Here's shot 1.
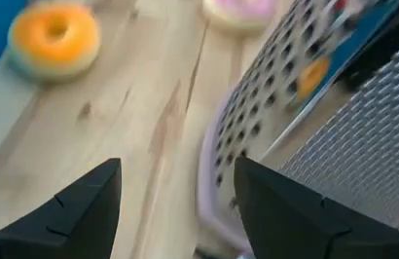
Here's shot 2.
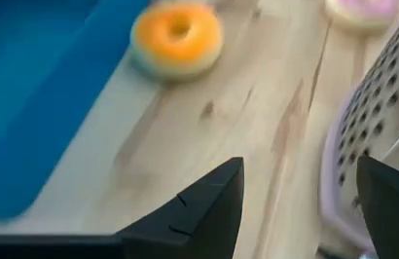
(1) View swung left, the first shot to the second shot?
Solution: yes
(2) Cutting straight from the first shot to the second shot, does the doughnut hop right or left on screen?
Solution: right
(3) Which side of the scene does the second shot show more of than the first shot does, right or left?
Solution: left
